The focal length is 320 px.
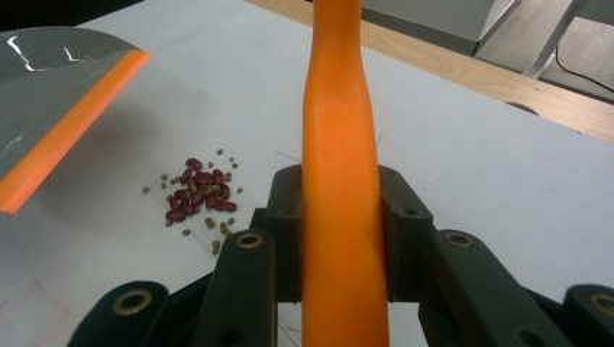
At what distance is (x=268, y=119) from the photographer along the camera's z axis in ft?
1.024

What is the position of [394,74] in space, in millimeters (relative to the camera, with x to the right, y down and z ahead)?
(100, -112, 356)

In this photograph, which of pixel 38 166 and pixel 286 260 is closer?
pixel 286 260

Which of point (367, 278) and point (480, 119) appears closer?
point (367, 278)

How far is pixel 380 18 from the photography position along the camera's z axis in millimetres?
1813

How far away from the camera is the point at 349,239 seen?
0.269ft

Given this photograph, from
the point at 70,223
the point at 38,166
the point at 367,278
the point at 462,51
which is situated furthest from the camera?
the point at 462,51

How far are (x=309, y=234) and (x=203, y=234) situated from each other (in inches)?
6.62

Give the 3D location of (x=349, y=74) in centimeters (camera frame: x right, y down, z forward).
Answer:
(1.5, -3.4, 10.9)

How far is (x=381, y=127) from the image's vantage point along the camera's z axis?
0.301m

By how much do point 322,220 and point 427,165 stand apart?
0.687 ft

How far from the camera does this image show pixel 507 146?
0.280m

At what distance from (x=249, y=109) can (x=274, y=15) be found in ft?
0.693

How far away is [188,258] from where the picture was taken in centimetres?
22.0

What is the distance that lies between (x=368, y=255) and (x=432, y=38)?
190.8cm

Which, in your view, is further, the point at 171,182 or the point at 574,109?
the point at 574,109

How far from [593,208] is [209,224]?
0.946ft

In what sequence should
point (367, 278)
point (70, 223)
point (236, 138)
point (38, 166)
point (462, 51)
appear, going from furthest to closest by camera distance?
point (462, 51) → point (236, 138) → point (70, 223) → point (38, 166) → point (367, 278)

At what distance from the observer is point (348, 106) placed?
0.103 meters

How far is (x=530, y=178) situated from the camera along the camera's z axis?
0.256 m

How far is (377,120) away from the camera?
307 mm

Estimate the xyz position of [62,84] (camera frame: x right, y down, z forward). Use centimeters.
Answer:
(-20.0, -7.3, 25.7)

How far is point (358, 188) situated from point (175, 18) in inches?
18.79
